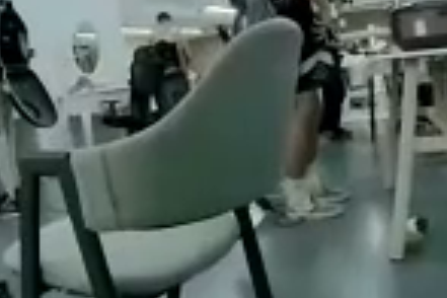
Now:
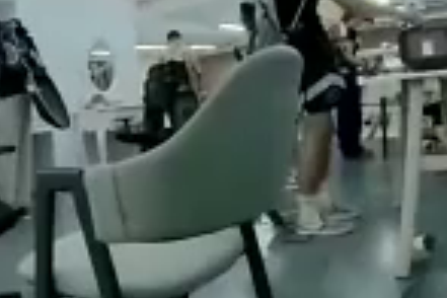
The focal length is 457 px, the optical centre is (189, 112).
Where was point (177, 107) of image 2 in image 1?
[165, 90]
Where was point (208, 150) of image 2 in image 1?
[202, 131]
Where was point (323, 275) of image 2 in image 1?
[314, 259]
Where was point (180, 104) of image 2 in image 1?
[168, 87]
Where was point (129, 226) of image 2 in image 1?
[120, 213]
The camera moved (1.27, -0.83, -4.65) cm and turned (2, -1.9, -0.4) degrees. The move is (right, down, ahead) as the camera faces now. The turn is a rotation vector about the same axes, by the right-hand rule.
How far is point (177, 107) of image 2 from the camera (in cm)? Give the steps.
Match in image 1: (165, 90)
Lens distortion: small
With the camera's turn undone = (165, 90) rotated by (-2, 1.9, 0.4) degrees = (180, 106)
Parallax in x = 180 - 177 = 3 px, too small to triangulate
Estimated depth ~ 463.9 cm
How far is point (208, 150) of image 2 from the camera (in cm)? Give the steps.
Match in image 1: (202, 131)
Lens distortion: small
With the camera's turn undone = (202, 131) rotated by (-2, 1.9, 0.4) degrees = (217, 147)
Parallax in x = 217 - 208 = 9 px, too small to triangulate
Estimated depth ~ 66.3 cm
